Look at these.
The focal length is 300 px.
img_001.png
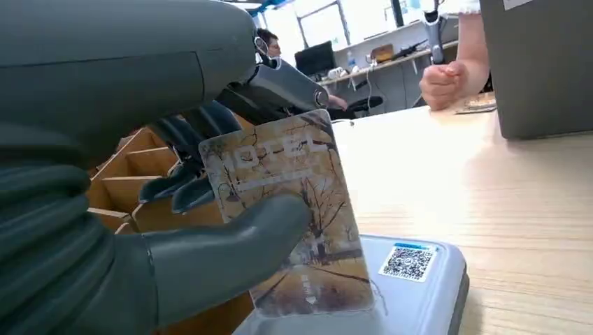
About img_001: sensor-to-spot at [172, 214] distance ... 144 mm
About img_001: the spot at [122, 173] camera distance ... 219 mm
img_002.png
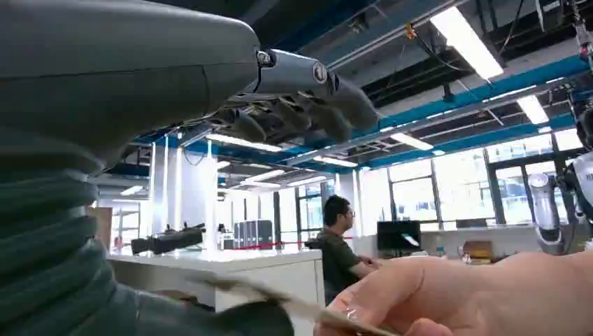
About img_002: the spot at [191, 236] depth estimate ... 827 mm
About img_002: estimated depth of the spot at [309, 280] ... 527 mm
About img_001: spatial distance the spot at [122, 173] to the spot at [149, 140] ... 33 mm
